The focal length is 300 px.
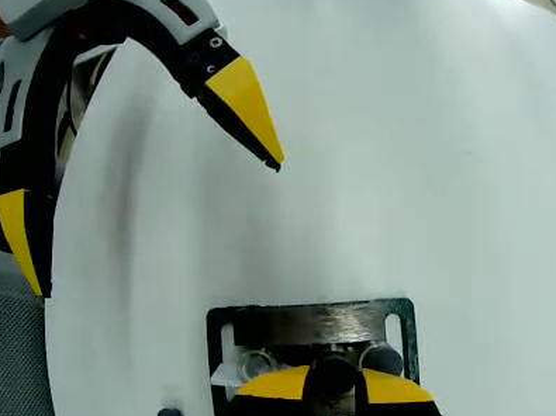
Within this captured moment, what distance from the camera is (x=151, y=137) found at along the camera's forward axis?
0.26m

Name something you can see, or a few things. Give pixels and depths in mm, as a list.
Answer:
- stopper (332, 378): 99 mm

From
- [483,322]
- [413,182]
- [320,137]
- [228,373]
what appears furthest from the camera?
[320,137]

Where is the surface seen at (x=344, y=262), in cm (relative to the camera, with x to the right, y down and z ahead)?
(4.4, 3.6, 19.3)

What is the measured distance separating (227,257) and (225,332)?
51 millimetres

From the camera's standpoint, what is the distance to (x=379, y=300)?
0.18m

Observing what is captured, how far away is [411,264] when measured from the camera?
186 mm

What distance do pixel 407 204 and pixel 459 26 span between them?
27.8 centimetres

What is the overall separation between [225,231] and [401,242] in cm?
12.5

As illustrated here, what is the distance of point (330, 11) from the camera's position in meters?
0.30

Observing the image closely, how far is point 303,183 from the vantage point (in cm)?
21.8

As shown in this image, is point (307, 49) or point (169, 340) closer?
point (169, 340)

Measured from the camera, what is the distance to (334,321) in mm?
134

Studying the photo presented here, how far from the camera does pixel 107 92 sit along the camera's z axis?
0.30 metres

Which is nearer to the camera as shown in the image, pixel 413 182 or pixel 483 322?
pixel 483 322

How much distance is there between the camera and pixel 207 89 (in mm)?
116

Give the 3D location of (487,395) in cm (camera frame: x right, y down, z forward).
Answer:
(14.5, 13.6, 14.2)

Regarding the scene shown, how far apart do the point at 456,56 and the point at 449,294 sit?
255 millimetres
